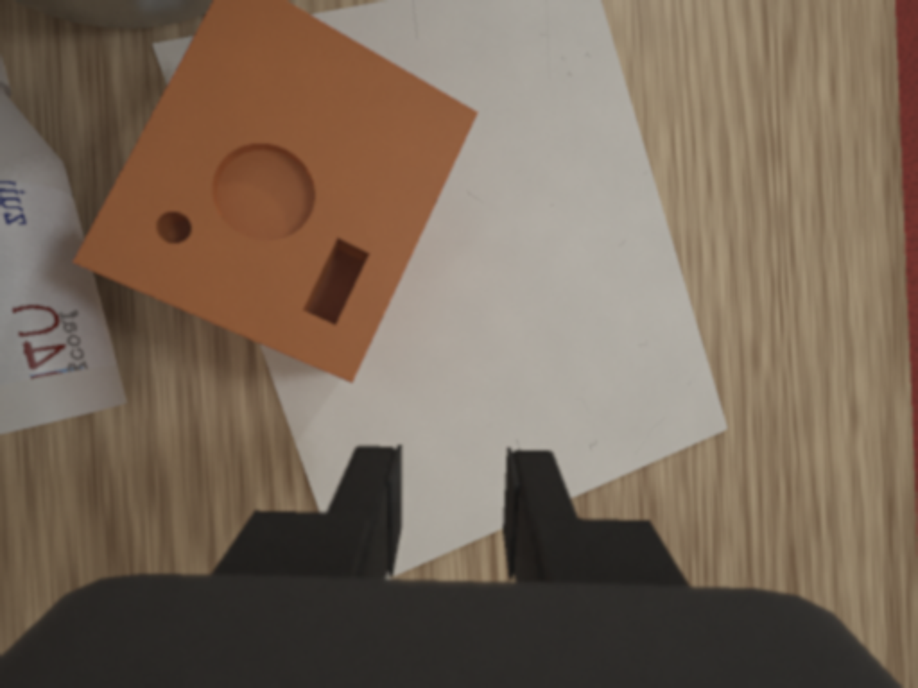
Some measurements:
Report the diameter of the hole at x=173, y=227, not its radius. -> around 0.9cm
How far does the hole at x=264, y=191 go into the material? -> around 0.6cm
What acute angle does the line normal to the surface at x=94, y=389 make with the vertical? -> around 62 degrees
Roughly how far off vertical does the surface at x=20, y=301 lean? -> around 61 degrees
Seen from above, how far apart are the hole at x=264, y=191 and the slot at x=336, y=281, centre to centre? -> around 3.3cm
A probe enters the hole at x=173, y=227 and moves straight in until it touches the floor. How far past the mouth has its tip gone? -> around 1.2cm
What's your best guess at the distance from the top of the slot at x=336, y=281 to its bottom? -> around 1.9cm
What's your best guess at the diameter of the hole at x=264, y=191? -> around 2.9cm
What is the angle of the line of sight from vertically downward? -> around 13 degrees
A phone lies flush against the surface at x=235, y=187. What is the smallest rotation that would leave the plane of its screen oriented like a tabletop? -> around 0 degrees
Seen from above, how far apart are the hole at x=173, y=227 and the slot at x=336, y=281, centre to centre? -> around 4.7cm
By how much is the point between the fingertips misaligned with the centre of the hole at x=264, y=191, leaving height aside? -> around 9.5cm
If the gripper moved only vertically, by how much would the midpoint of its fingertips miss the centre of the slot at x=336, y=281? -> around 6.2cm
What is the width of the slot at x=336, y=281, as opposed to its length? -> around 1.1cm
